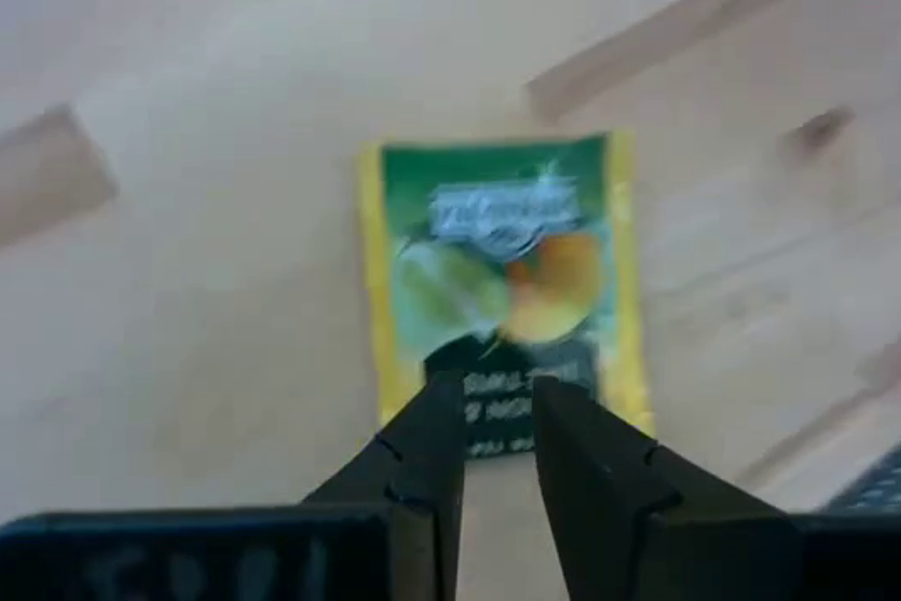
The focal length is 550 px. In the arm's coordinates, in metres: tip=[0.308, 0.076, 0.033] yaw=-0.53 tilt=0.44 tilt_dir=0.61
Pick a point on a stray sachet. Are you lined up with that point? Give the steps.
Stray sachet: at (497, 217)
Going straight down, the gripper lands at: (476, 384)
Gap right in the image ≈ 0.005 m
Gap up in the image ≈ 0.041 m
Image right, in the arm's axes = (cos(yaw), sin(yaw)) = (cos(-0.53), sin(-0.53)) = (0.863, -0.506)
Image up, in the arm's axes = (-sin(yaw), cos(yaw)) = (0.506, 0.863)
Move = gap right × image right + gap up × image up = 0.005 × (0.863, -0.506) + 0.041 × (0.506, 0.863) = (0.025, 0.033) m
Goal = tip + move = (0.308, 0.076) + (0.025, 0.033) = (0.333, 0.109) m
Distance to move = √(0.025² + 0.033²) = 0.041 m
Lined up (within 0.02 m)? 0.041 ≥ 0.02, so no
